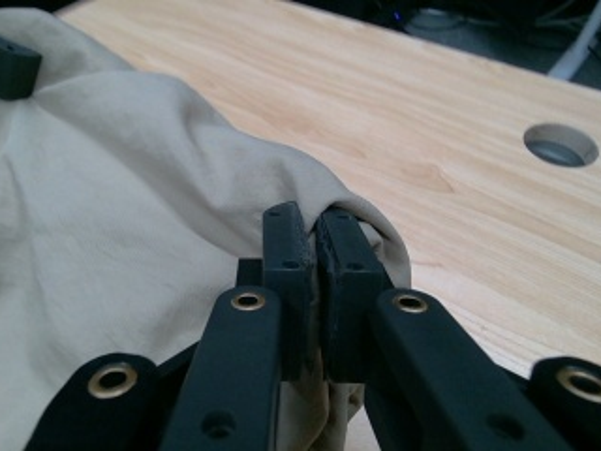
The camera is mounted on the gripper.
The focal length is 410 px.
closer to camera: the point at column 15, row 85 or the point at column 566, row 327?
The point at column 15, row 85
the depth at the point at column 102, row 196?
Roughly 136 millimeters
depth check: the point at column 466, row 111 beyond the point at column 551, row 429? (Y/N)
Y
